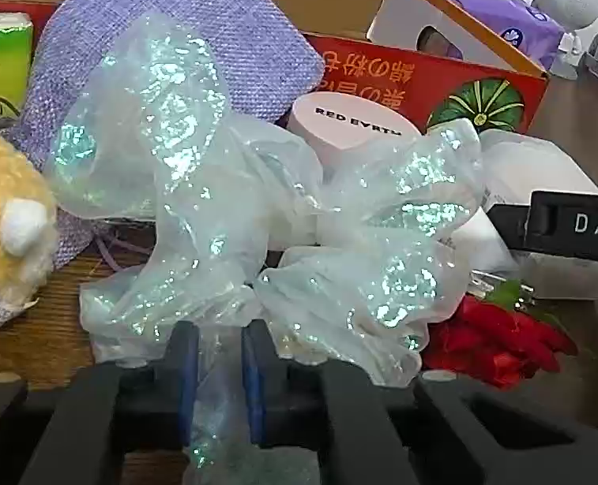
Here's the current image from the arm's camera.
Q1. what depth is the spot at x=38, y=142 at
Roughly is fine.
A1. The depth is 8 inches.

Q2. Tell me how far into the scene the spot at x=381, y=154 sits, measured from the camera. Roughly is fine.
A2. Its depth is about 7 inches.

Q3. Roughly how far is the spot at x=218, y=1 from the spot at x=551, y=210 in the actual scene? Roughly is fine.
A3. My estimate is 6 inches.

Q4. In terms of distance from the camera, by what margin does the spot at x=218, y=1 exceed the spot at x=291, y=430? Roughly is fine.
A4. 5 inches farther.

Q5. How far is the spot at x=427, y=262 from where the picture was taken? Roughly is fine.
A5. Looks like 6 inches.

Q6. depth of the spot at x=21, y=437
Roughly is fine.
A6. 3 inches, roughly.

Q7. Does the spot at x=551, y=210 lie beyond 9 inches of the camera? Answer yes or no.
A7. No.

